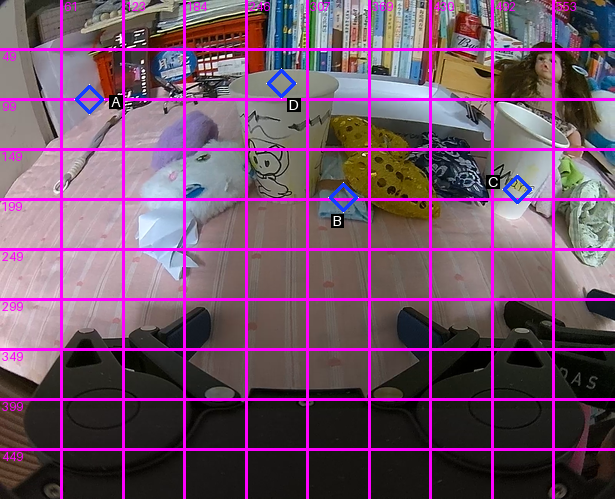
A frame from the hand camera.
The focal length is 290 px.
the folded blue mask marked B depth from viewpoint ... 0.210 metres
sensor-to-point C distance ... 0.193 metres
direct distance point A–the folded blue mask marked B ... 0.598 metres
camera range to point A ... 0.422 metres
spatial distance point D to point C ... 0.215 metres
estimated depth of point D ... 0.200 metres
